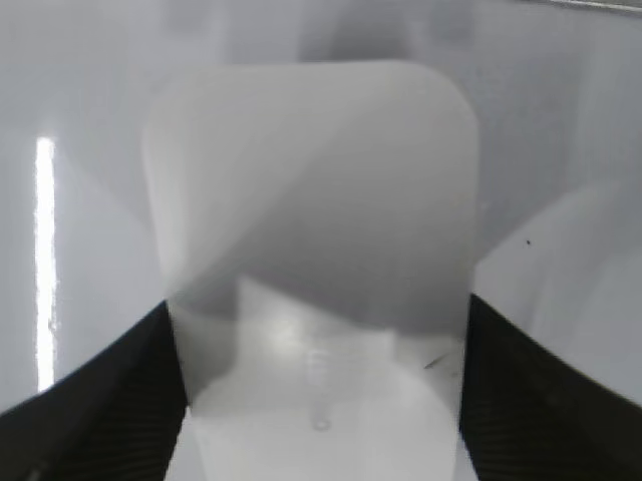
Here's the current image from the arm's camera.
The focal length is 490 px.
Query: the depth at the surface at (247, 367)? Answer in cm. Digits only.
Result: 10.9
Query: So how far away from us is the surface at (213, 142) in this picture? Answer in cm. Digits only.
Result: 9.0
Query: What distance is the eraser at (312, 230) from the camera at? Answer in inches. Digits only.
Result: 3.7
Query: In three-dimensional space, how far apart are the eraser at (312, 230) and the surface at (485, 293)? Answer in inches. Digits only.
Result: 2.8
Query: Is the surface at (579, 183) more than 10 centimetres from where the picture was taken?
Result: yes
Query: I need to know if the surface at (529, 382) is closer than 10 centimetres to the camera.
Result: yes
